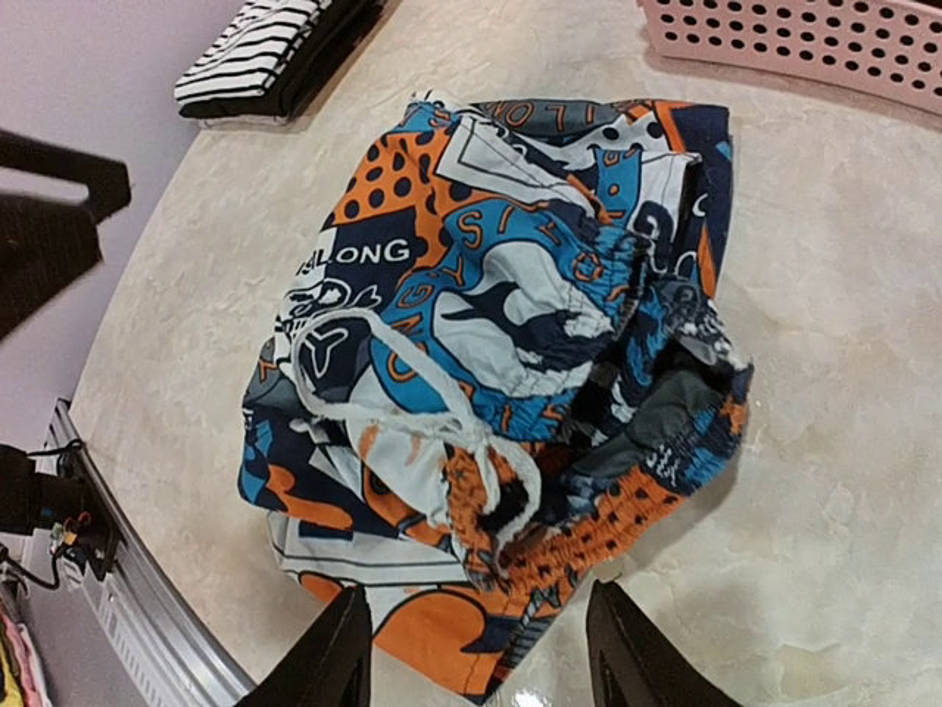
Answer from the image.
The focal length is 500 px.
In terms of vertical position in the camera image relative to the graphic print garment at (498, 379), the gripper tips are further down.
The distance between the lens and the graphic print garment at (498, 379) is 20 centimetres.
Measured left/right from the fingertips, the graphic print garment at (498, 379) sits 1 centimetre right.
